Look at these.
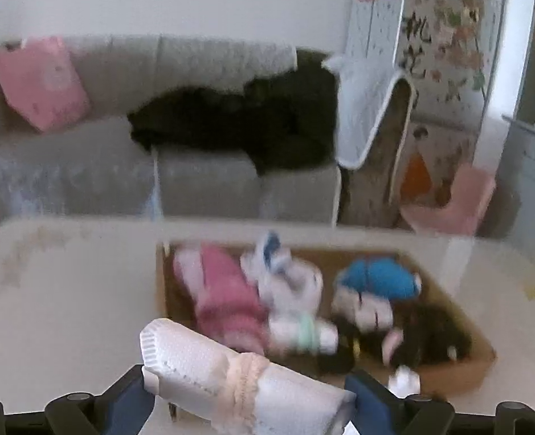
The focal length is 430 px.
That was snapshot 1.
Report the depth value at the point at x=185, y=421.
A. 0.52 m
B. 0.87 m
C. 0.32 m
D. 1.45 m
C
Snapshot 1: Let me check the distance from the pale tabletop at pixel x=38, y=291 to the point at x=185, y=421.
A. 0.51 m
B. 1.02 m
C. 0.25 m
C
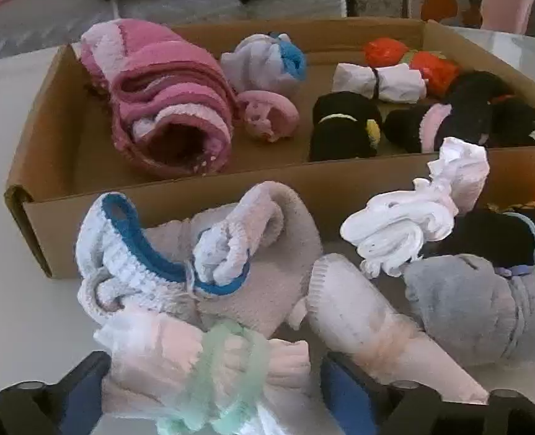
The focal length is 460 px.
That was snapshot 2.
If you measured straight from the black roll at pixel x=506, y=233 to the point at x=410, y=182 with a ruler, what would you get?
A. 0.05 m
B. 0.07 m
A
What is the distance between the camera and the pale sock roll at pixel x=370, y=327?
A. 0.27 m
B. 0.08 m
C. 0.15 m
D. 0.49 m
C
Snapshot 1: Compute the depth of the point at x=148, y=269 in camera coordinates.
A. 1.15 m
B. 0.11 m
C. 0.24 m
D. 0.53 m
D
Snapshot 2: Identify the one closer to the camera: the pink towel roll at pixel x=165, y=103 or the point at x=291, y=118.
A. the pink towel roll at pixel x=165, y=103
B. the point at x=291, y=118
A
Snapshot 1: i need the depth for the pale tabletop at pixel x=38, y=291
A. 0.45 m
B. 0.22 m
A
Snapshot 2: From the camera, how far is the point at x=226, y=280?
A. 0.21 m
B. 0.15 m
B
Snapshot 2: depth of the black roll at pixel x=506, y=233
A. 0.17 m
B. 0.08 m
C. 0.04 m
A
